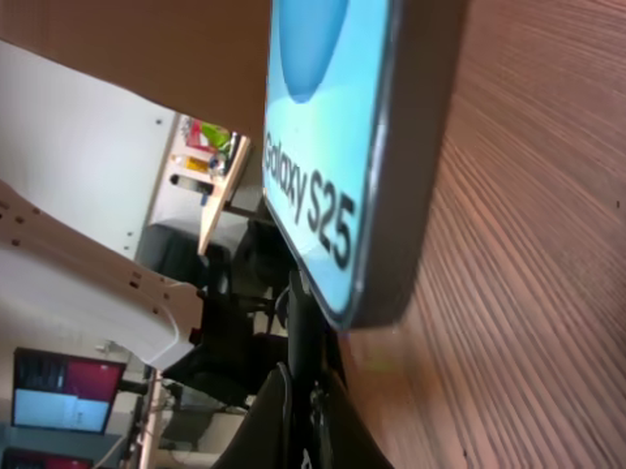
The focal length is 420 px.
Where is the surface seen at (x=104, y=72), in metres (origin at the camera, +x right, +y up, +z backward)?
(-0.361, 0.282, -0.722)

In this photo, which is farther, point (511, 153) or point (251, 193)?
point (251, 193)

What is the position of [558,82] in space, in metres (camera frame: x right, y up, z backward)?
(0.158, 0.098, -0.273)

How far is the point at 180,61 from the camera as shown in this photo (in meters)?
0.73

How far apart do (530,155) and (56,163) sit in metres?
2.77

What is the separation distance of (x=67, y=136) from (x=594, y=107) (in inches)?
107.27

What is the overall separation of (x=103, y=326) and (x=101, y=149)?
8.145 ft

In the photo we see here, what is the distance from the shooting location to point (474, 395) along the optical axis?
0.890 feet

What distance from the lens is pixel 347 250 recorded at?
4.7cm

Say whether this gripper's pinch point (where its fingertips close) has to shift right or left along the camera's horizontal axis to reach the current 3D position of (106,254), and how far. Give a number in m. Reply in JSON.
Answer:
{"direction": "left", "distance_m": 0.159}

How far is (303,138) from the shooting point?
0.217ft

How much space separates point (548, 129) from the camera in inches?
10.72

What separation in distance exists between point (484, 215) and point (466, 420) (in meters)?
0.14

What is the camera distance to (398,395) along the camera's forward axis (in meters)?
0.34

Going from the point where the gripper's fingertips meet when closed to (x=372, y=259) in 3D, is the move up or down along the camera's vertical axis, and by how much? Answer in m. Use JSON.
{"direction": "up", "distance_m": 0.032}

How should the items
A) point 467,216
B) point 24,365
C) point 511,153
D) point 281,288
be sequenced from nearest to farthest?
point 511,153
point 467,216
point 24,365
point 281,288

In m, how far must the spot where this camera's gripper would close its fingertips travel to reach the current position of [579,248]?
0.20

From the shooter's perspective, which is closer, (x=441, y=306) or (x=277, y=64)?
(x=277, y=64)

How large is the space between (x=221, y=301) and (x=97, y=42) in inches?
22.14

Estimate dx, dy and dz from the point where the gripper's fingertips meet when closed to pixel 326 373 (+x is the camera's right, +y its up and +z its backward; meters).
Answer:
(0.005, 0.006, 0.008)

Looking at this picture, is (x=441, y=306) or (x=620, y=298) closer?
(x=620, y=298)

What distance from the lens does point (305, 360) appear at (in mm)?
85

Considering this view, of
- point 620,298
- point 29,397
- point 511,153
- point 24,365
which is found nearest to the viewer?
point 620,298

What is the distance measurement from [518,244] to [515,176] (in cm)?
4.9

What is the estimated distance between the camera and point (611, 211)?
221mm

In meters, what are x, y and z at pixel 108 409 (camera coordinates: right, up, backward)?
(-0.797, -0.686, -1.628)

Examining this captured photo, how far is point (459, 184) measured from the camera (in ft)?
1.11
